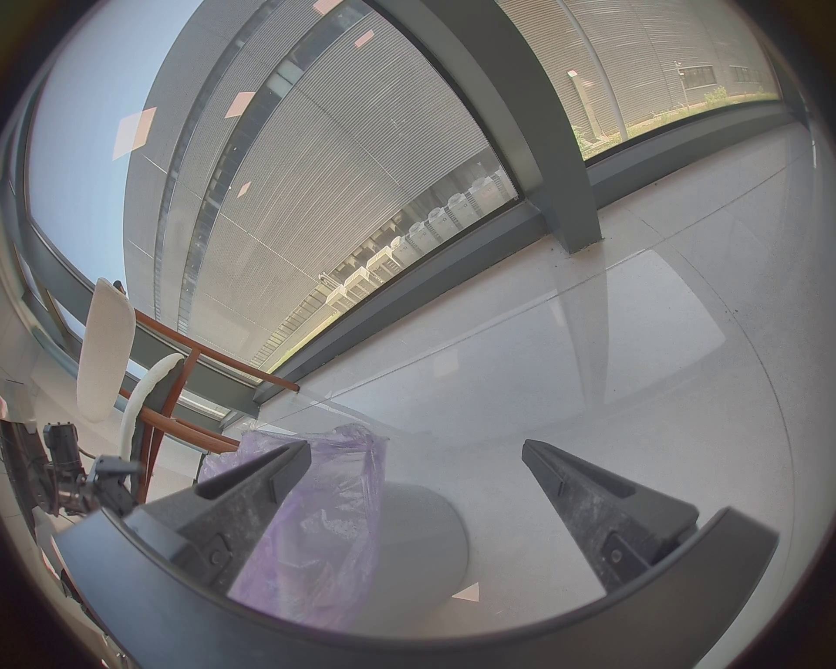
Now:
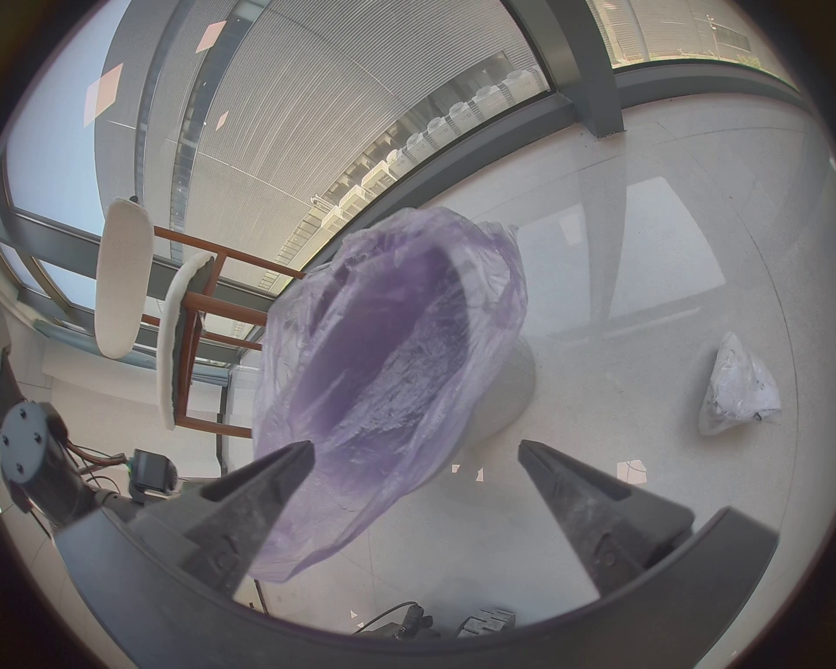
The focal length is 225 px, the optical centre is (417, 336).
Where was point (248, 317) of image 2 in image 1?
[197, 441]
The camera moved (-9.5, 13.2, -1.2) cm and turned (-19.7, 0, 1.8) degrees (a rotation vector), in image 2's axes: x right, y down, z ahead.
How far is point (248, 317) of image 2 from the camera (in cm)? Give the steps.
Match in image 1: (197, 441)
Lens distortion: too large to triangulate
Depth by eye ~ 35.0 cm
